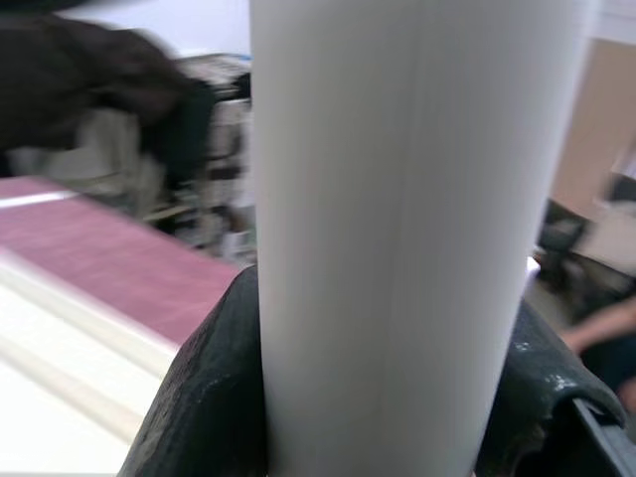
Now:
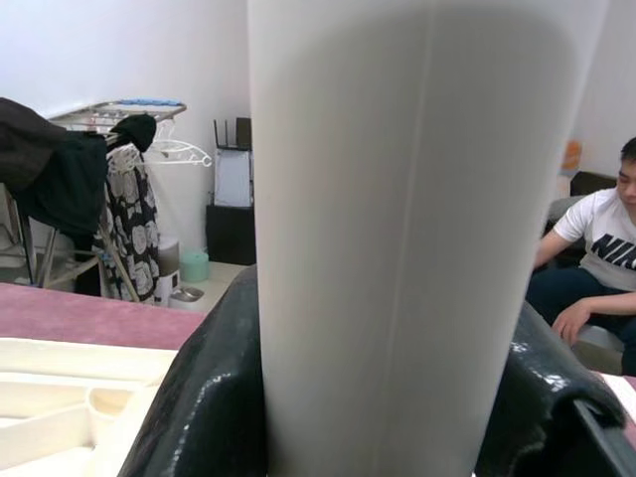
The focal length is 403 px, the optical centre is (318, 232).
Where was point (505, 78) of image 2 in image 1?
out of view
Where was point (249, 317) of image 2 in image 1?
on the gripper
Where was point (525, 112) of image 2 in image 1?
out of view
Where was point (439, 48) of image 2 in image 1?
out of view
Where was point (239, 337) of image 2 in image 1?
on the gripper
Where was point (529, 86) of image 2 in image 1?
out of view
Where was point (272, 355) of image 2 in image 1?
moved
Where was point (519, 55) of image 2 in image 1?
out of view
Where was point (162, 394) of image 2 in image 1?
on the gripper
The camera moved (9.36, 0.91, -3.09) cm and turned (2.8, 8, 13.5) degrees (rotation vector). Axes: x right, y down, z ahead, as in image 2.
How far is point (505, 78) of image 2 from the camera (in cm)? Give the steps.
Match in image 1: out of view, so can't triangulate
Estimated depth: about 5.5 cm
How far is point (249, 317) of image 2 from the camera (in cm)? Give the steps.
Match in image 1: it moves with the camera, so can't triangulate
Estimated depth: about 6.5 cm
